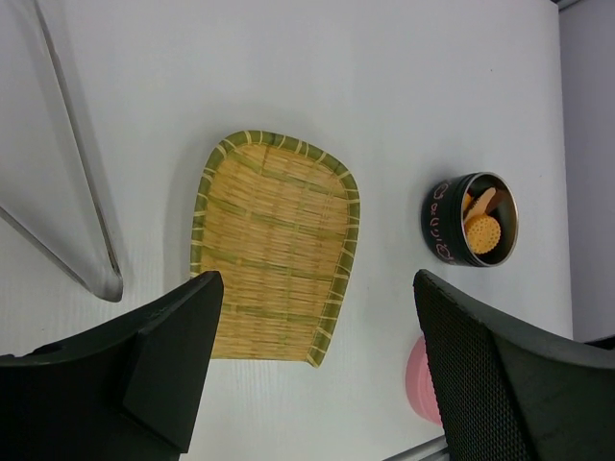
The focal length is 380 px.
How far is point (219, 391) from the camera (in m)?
0.344
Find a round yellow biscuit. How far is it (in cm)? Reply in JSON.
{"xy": [483, 232], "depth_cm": 45.1}
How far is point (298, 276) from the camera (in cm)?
37.7
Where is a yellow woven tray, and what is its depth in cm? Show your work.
Pixel: (276, 221)
Endpoints: (263, 358), (283, 136)
Size in the image = √((283 − 263)² + (358 − 136)²) = 223 px
True size ≈ 20.7 cm
Distance from the camera = focal length × true size / size in the image = 380 × 20.7 / 223 = 35.3 cm
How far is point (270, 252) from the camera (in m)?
0.368
